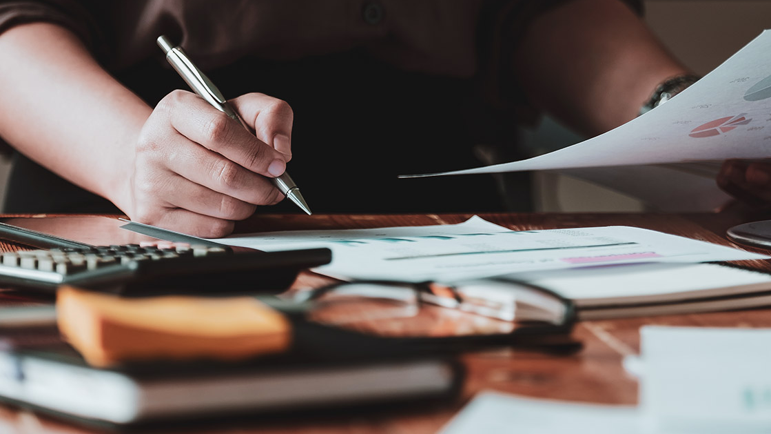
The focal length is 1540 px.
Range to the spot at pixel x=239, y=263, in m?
Close to 0.726 metres.
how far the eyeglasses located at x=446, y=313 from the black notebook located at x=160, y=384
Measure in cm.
20.6 centimetres or so.
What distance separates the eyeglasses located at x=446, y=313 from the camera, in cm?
Looks like 72.5 centimetres.
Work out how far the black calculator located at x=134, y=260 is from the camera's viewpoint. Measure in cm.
72.2 centimetres.
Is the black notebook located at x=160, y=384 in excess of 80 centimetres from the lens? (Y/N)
N
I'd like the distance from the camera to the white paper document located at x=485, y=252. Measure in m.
Roughly 0.858 metres.
